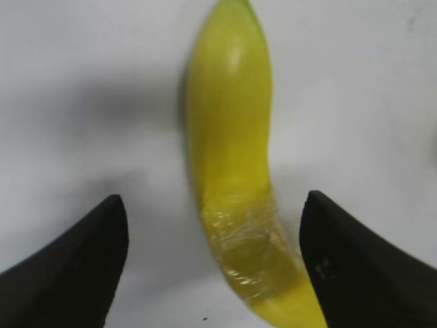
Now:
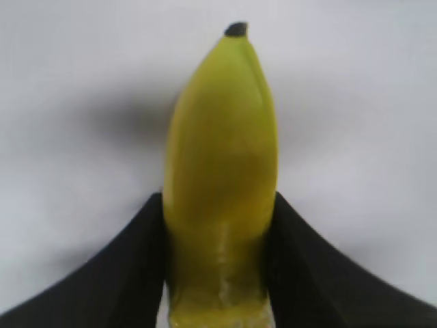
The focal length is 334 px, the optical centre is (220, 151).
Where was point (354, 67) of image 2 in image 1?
[328, 51]
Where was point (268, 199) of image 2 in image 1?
moved
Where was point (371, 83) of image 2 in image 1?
[341, 65]
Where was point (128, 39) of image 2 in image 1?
[143, 14]
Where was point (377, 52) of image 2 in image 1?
[347, 41]
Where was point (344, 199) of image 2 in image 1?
[314, 163]
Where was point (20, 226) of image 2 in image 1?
[31, 177]
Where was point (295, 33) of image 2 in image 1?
[283, 19]
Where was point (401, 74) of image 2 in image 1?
[364, 60]
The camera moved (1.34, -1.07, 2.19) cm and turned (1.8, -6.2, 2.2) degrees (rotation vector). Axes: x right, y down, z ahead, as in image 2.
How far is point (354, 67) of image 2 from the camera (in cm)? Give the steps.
Match in image 1: (328, 51)
Lens distortion: small
Without the rotation = (328, 51) rotated by (-1.8, 6.2, -2.2) degrees = (364, 54)
Shift in y = 54 - 67 = -13 px
Pixels from centre = 54 - 151 = -97 px
Depth = (focal length * move down - pixels from centre * move ahead) / shift = (334 * (-1.07) - (-97) * 2.19) / (-13) = (-357.38 - (-212.43)) / (-13) = -144.95 / (-13) = 11.1 cm
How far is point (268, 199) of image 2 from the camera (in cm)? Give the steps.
Match in image 1: it moved, so can't triangulate
Depth ~ 10.1 cm
